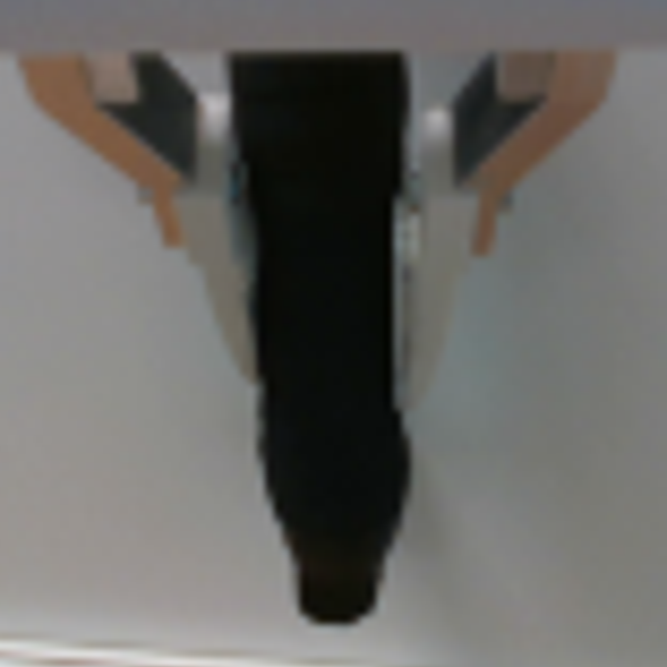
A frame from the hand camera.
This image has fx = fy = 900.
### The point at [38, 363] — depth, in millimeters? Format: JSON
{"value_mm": 250}

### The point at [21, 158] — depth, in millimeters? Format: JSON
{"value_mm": 220}

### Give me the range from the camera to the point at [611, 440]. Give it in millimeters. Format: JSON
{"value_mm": 264}

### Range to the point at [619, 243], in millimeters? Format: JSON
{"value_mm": 235}

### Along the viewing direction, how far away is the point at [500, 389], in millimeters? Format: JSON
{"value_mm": 256}

